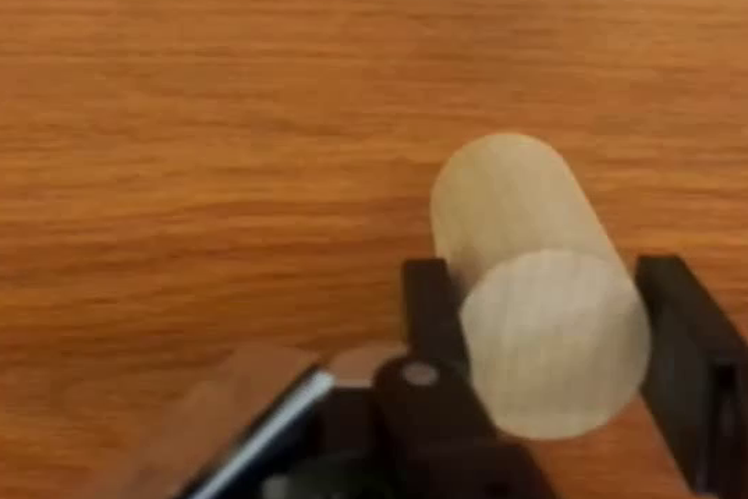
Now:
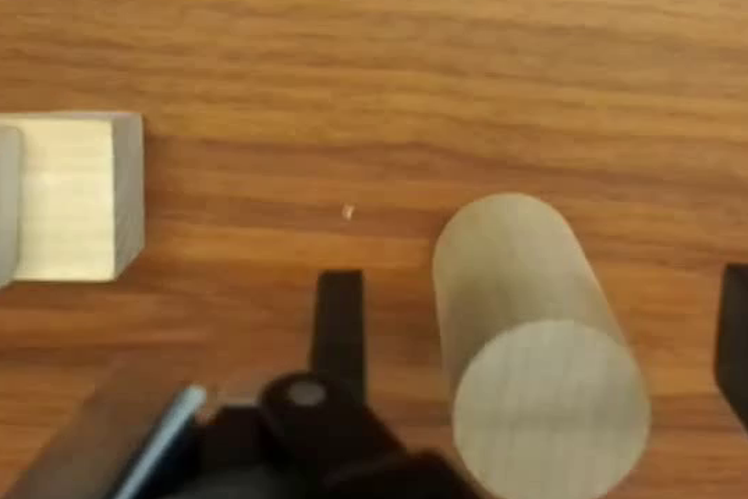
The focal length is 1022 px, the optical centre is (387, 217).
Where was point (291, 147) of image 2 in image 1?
out of view
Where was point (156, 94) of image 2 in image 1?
out of view
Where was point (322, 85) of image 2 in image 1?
out of view
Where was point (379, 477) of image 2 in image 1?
on the gripper
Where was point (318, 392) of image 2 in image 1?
on the gripper
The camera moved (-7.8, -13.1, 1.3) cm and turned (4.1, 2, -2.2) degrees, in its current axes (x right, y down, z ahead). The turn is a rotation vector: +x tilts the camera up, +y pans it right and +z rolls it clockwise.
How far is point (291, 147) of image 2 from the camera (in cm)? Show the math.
Same point in image 1: out of view, so can't triangulate
Depth by eye ~ 21.4 cm
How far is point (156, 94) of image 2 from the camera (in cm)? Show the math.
Same point in image 1: out of view, so can't triangulate
Depth by eye ~ 21.1 cm
